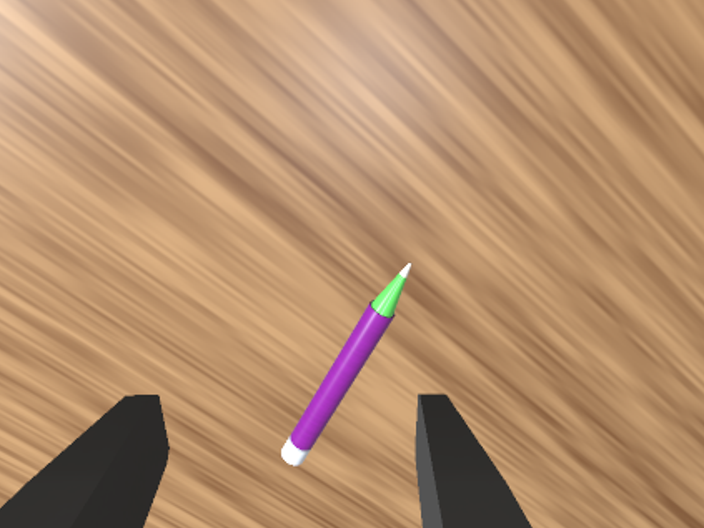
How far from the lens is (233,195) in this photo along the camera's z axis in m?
0.169

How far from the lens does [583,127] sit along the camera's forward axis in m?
0.156

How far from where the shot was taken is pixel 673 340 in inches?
7.33

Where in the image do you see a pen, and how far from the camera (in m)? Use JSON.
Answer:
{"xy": [345, 370], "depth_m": 0.184}

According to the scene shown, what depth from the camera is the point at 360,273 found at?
179 mm

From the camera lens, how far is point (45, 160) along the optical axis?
16.6 cm

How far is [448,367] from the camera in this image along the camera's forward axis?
0.635ft

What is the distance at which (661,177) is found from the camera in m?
0.162

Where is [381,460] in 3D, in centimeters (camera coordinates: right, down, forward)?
(1.2, 7.7, 21.3)

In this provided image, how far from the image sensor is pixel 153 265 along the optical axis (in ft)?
0.590
